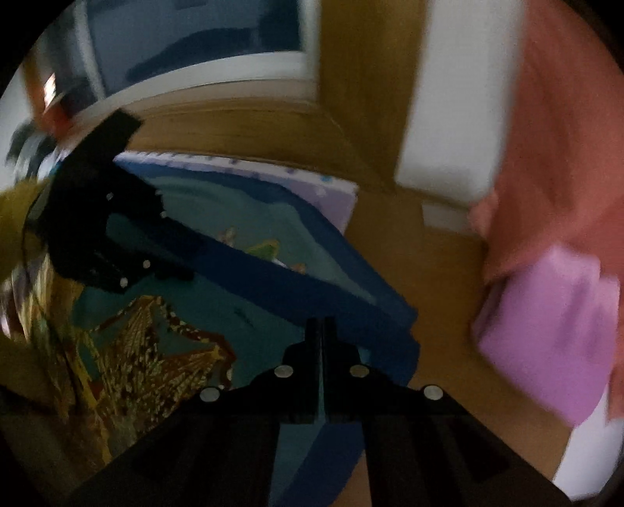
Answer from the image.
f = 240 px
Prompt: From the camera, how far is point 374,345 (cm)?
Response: approx. 19.5cm

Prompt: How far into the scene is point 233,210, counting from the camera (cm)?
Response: approx. 27.3cm

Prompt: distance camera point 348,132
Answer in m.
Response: approx. 0.247m

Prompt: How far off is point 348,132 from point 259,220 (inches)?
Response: approx. 5.8in

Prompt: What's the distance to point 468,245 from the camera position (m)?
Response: approx. 0.251m

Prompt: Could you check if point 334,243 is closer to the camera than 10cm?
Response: no

